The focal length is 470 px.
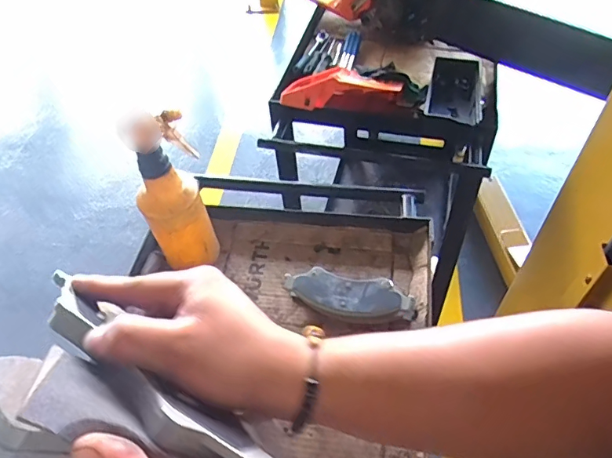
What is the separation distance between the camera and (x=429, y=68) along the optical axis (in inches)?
41.68

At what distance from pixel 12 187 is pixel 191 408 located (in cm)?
212.6

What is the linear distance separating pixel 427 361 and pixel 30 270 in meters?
1.805

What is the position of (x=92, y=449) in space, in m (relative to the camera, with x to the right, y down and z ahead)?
(-0.090, 0.093, 0.200)

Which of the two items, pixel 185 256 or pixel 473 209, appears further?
pixel 473 209

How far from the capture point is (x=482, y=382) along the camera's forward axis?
0.894 ft

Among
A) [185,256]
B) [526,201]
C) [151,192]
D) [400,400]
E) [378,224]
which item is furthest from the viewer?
[526,201]

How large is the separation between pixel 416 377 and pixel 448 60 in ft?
2.889

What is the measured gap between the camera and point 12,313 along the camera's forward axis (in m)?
1.644

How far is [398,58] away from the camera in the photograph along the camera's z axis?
3.613ft

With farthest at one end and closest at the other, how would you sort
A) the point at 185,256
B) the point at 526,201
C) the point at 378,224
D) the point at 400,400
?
the point at 526,201
the point at 378,224
the point at 185,256
the point at 400,400

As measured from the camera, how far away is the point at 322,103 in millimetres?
931

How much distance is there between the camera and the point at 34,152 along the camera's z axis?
2.130 metres

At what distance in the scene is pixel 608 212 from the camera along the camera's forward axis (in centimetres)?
76.7

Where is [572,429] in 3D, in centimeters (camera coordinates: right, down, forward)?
(15.9, 11.9, 28.3)

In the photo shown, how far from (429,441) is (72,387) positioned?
204 mm

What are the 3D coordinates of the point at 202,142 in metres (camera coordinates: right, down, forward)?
(-0.456, -0.383, 2.096)

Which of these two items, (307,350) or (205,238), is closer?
(307,350)

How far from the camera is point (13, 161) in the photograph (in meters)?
2.099

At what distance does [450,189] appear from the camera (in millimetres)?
1507

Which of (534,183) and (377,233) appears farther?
(534,183)

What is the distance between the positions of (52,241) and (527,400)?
1890mm

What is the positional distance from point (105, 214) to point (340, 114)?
127.2cm
